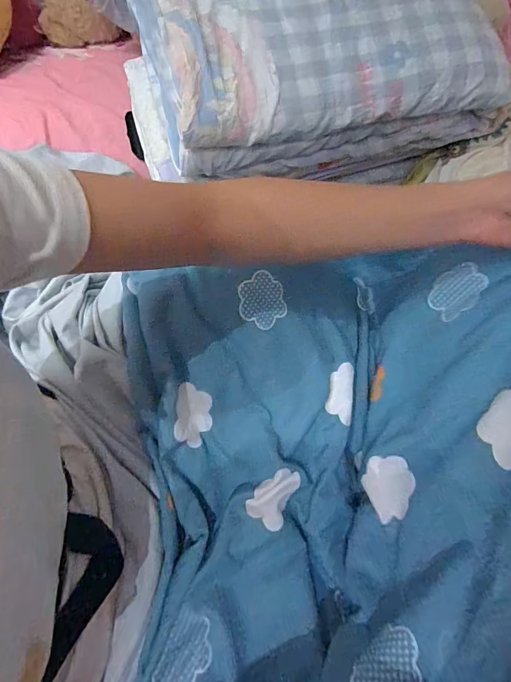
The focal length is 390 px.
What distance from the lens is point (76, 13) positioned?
0.691m

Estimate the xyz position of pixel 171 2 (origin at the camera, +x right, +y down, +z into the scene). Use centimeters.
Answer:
(-9.4, -37.8, 37.2)

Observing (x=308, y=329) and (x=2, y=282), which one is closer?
(x=2, y=282)

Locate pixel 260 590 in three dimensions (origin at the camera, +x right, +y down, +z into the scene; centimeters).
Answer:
(0.4, 23.8, 42.8)

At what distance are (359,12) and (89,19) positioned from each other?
62.0cm

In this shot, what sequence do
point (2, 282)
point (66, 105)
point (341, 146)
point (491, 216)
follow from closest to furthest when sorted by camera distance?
1. point (2, 282)
2. point (491, 216)
3. point (341, 146)
4. point (66, 105)

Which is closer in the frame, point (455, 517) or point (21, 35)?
point (455, 517)

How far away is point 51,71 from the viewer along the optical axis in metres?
0.721

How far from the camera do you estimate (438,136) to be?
1.699 feet

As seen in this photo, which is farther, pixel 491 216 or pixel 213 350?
pixel 213 350

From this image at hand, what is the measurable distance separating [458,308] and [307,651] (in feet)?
1.171

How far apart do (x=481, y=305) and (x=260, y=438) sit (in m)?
0.270

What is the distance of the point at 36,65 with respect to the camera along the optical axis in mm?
723

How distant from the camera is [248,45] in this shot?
384 millimetres

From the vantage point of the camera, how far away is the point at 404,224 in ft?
1.035

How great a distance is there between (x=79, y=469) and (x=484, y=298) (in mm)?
432

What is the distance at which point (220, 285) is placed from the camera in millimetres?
427

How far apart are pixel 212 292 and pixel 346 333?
0.185m

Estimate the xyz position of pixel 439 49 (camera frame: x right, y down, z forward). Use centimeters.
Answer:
(22.4, -35.5, 42.2)

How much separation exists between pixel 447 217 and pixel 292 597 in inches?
15.36

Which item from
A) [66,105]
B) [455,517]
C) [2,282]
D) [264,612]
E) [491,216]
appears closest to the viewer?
[2,282]

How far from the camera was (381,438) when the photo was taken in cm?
46.6

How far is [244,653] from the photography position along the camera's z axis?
405 millimetres
